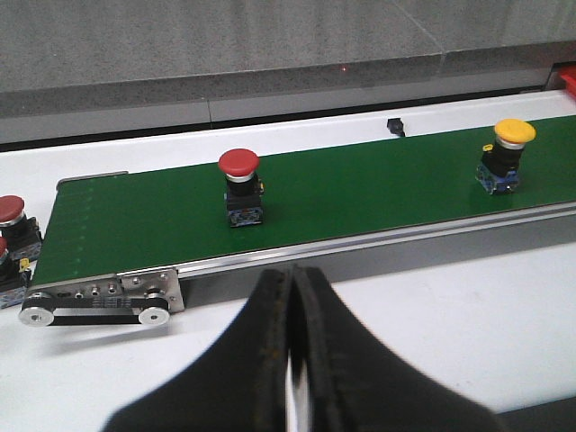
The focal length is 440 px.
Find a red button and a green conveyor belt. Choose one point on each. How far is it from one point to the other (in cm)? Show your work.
Red button: at (237, 162), depth ≈ 41.1 cm
Green conveyor belt: at (124, 222), depth ≈ 45.5 cm
Offset in the image plane ≈ 13.4 cm
Depth offset = 45.5 - 41.1 = 4.4 cm
Straight-line distance = sqrt(offset in the image plane^2 + depth offset^2) = sqrt(13.4^2 + 4.4^2) = 14.1 cm
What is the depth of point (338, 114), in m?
0.735
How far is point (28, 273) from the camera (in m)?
0.464
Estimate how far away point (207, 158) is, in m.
0.646
